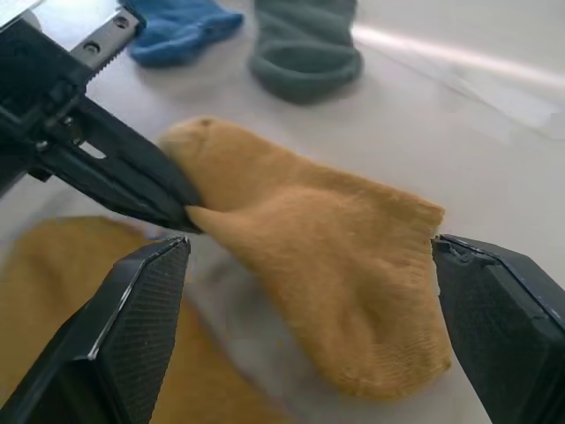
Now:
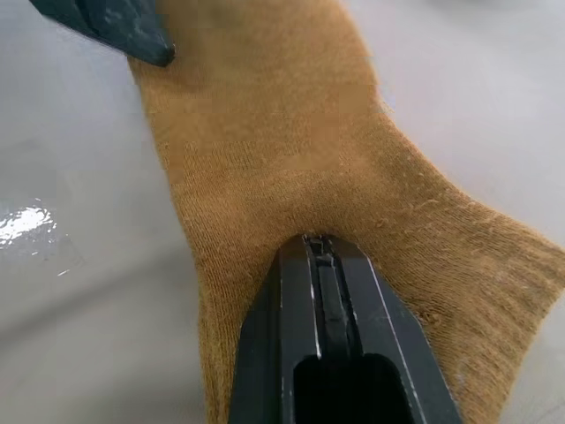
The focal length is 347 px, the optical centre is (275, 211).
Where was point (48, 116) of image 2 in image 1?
out of view
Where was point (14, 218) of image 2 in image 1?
out of view
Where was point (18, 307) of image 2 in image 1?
out of view
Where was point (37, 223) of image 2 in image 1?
out of view
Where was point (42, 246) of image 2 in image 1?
out of view
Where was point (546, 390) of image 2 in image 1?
out of view
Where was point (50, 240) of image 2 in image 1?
out of view
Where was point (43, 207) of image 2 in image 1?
out of view
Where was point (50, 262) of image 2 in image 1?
out of view
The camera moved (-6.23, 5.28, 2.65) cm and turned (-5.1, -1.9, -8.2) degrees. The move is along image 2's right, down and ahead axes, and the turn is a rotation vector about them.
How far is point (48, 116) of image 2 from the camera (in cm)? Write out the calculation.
Same point in image 1: out of view, so can't triangulate
Estimated depth ≈ 12.2 cm
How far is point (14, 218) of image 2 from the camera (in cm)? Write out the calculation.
Same point in image 1: out of view, so can't triangulate
Estimated depth ≈ 10.3 cm
